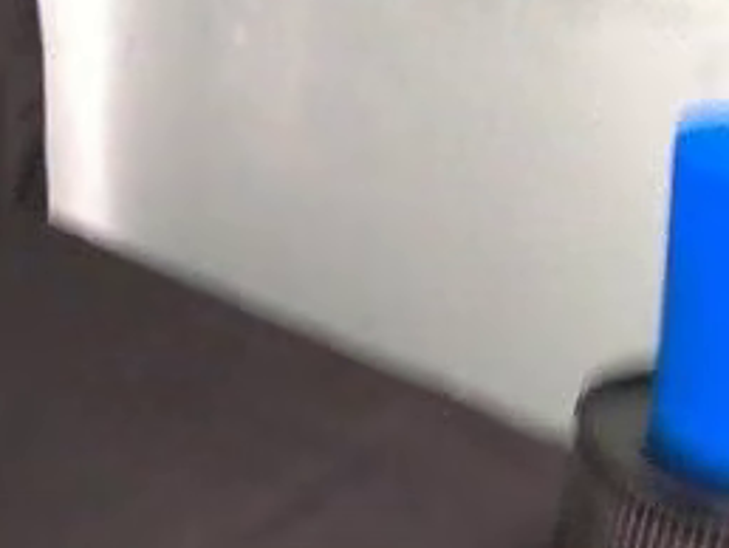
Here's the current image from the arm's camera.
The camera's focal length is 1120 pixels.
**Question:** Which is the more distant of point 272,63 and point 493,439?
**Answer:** point 272,63

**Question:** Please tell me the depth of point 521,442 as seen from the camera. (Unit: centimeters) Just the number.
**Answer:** 48.4

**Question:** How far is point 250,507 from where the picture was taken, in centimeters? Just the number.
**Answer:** 42.0

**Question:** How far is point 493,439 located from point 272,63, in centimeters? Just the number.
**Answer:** 51.5

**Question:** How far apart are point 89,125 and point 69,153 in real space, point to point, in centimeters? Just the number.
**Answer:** 4.0

